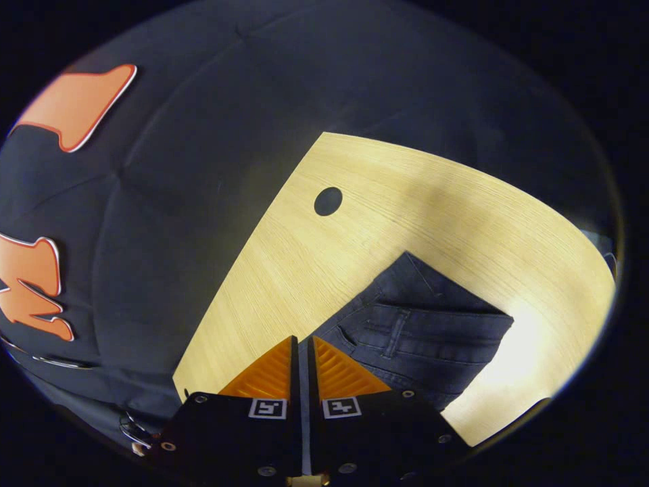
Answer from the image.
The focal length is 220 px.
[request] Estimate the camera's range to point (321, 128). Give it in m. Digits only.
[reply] 0.39
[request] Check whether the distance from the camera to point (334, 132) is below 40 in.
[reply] yes
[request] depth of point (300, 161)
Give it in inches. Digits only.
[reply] 16
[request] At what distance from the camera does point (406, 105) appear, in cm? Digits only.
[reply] 36
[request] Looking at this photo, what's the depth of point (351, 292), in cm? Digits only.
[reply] 26
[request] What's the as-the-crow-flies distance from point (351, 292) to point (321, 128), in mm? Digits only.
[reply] 358
